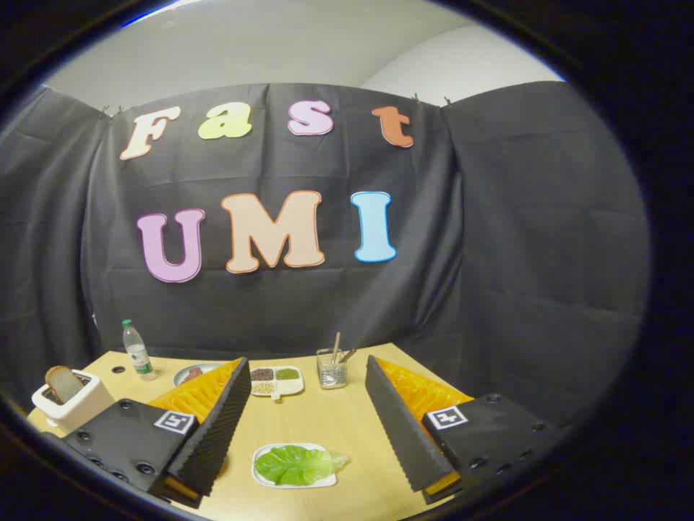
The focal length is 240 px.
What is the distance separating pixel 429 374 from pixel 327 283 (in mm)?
541

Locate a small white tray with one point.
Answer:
(261, 477)

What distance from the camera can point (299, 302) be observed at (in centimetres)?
89.5

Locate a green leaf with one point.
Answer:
(300, 464)

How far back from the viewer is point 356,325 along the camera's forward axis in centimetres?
91.7

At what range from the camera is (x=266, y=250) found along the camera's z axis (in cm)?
86.2

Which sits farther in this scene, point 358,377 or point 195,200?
point 195,200

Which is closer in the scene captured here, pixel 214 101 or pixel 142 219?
pixel 142 219

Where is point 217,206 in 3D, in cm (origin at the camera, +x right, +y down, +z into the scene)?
(-49.7, -24.9, 80.5)

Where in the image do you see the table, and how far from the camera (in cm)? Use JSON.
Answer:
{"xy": [312, 420], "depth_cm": 42.9}

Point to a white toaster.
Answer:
(73, 407)

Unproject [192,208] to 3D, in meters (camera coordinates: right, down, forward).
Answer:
(-0.597, -0.245, 0.772)

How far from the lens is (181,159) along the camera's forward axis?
2.450ft

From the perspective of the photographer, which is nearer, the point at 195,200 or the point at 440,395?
the point at 440,395

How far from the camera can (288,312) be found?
2.897 feet

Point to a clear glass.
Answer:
(332, 370)

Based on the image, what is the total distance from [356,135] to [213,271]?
0.936 meters

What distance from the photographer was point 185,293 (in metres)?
0.760

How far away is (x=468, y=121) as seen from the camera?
804 millimetres

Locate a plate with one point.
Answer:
[189,374]

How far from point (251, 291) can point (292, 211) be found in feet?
1.292

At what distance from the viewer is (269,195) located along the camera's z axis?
874 millimetres

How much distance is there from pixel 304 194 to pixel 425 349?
0.939 metres
